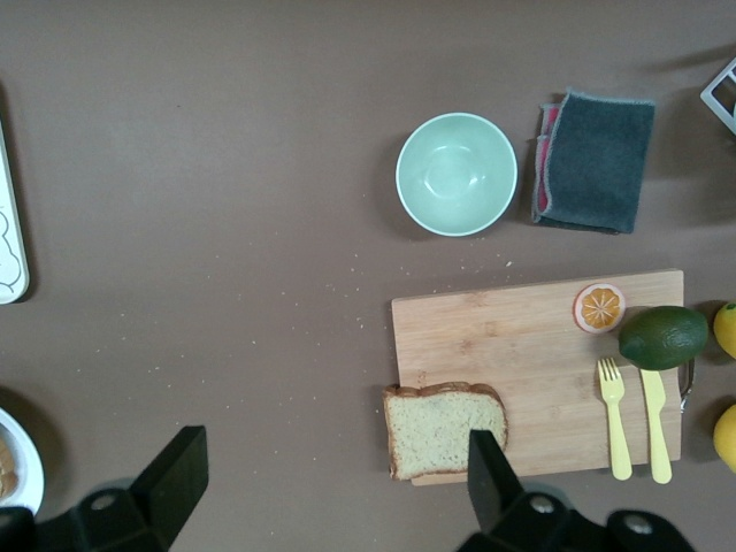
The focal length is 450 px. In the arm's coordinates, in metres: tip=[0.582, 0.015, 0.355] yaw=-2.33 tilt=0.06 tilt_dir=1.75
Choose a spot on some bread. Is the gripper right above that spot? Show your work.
Bread: at (443, 430)
Going straight down, the gripper lands at: (368, 279)
Gap right in the image ≈ 0.085 m
Gap up in the image ≈ -0.174 m
Image right, in the arm's axes = (cos(yaw), sin(yaw)) = (cos(-2.33), sin(-2.33)) = (-0.688, -0.725)
Image up, in the arm's axes = (-sin(yaw), cos(yaw)) = (0.725, -0.688)
Move = gap right × image right + gap up × image up = 0.085 × (-0.688, -0.725) + (-0.174) × (0.725, -0.688) = (-0.185, 0.058) m
Goal = tip + move = (0.582, 0.015) + (-0.185, 0.058) = (0.397, 0.073) m
Length of the move = √((-0.185)² + 0.058²) = 0.194 m
Lined up (within 0.02 m)? 0.194 ≥ 0.02, so no
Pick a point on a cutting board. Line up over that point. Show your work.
Cutting board: at (505, 345)
Going straight down, the gripper lands at: (368, 279)
Gap right in the image ≈ 0.158 m
Gap up in the image ≈ -0.076 m
Image right, in the arm's axes = (cos(yaw), sin(yaw)) = (cos(-2.33), sin(-2.33)) = (-0.688, -0.725)
Image up, in the arm's axes = (-sin(yaw), cos(yaw)) = (0.725, -0.688)
Move = gap right × image right + gap up × image up = 0.158 × (-0.688, -0.725) + (-0.076) × (0.725, -0.688) = (-0.164, -0.062) m
Goal = tip + move = (0.582, 0.015) + (-0.164, -0.062) = (0.418, -0.047) m
Length of the move = √((-0.164)² + (-0.062)²) = 0.175 m
Lined up before moving (within 0.02 m)? 0.175 ≥ 0.02, so no
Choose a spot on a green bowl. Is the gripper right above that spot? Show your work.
Green bowl: at (457, 175)
Going straight down, the gripper lands at: (368, 279)
Gap right in the image ≈ 0.097 m
Gap up in the image ≈ 0.117 m
Image right, in the arm's axes = (cos(yaw), sin(yaw)) = (cos(-2.33), sin(-2.33)) = (-0.688, -0.725)
Image up, in the arm's axes = (-sin(yaw), cos(yaw)) = (0.725, -0.688)
Move = gap right × image right + gap up × image up = 0.097 × (-0.688, -0.725) + 0.117 × (0.725, -0.688) = (0.018, -0.151) m
Goal = tip + move = (0.582, 0.015) + (0.018, -0.151) = (0.600, -0.136) m
Length of the move = √(0.018² + (-0.151)²) = 0.152 m
Lined up (within 0.02 m)? 0.152 ≥ 0.02, so no
